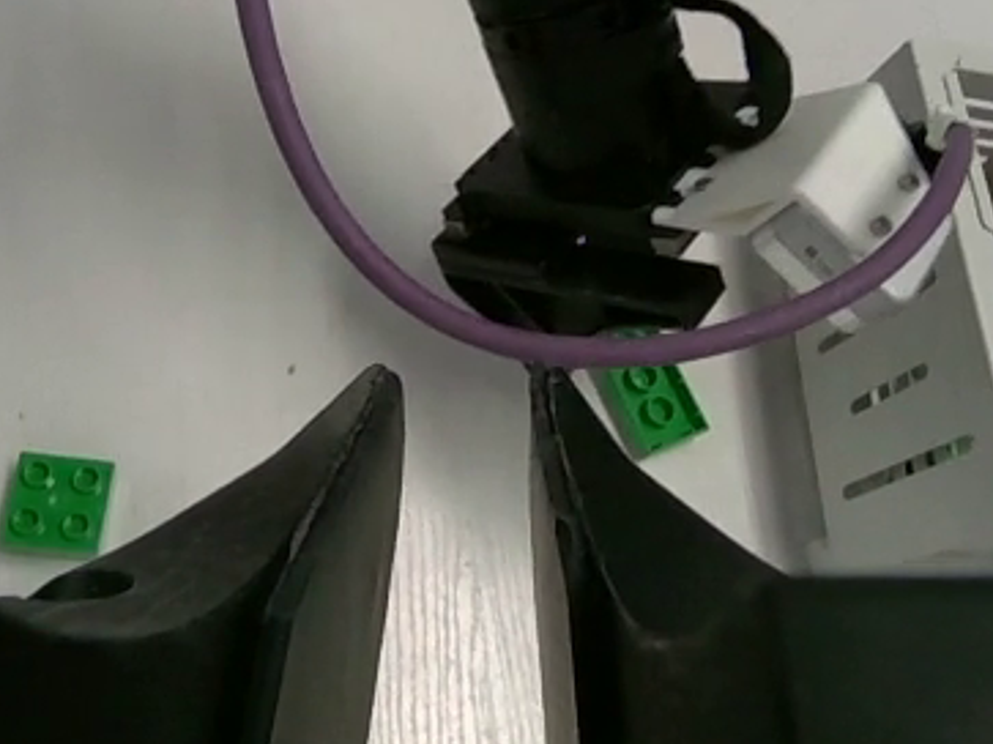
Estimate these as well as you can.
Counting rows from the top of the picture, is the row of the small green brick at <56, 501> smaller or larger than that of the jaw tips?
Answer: Larger.
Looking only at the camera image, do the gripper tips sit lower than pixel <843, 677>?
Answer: No.
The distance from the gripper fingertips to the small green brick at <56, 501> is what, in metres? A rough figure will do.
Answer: 0.27 metres.
